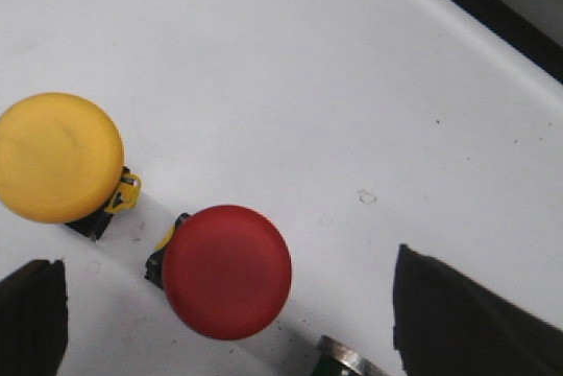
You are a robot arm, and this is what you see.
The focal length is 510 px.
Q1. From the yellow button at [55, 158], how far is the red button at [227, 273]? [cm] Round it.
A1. 6cm

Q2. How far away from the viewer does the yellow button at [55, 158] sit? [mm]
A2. 148mm

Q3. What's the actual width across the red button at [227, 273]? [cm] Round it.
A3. 4cm

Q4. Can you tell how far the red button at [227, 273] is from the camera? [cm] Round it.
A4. 15cm

